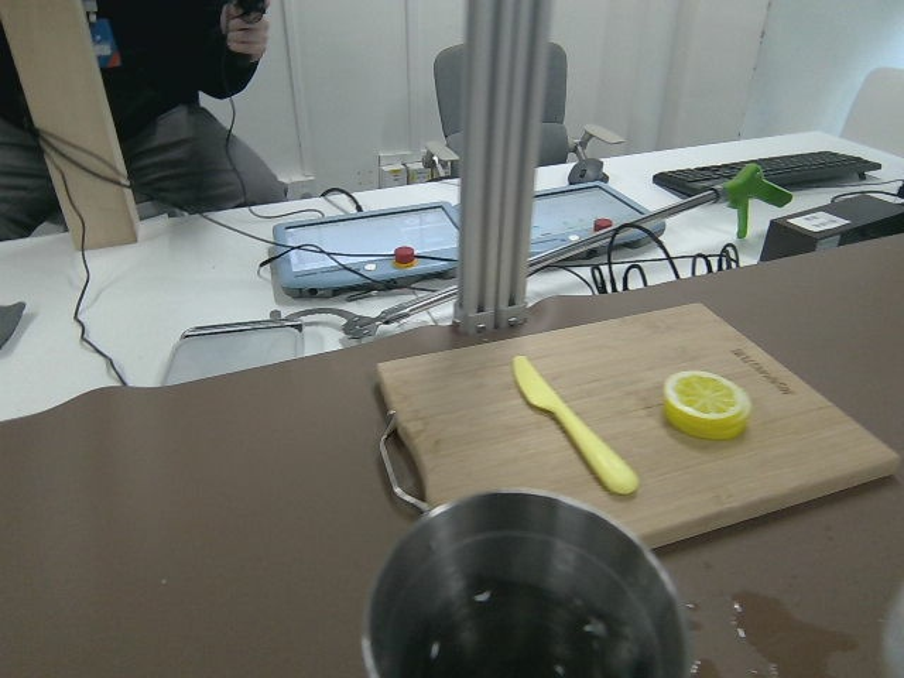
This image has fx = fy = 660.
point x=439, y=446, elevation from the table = 0.015 metres.
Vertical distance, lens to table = 0.340 metres.
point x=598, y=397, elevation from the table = 0.016 metres.
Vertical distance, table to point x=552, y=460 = 0.015 metres.
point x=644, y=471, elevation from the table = 0.016 metres.
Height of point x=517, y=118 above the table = 0.202 metres.
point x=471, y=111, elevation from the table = 0.210 metres.
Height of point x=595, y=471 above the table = 0.017 metres.
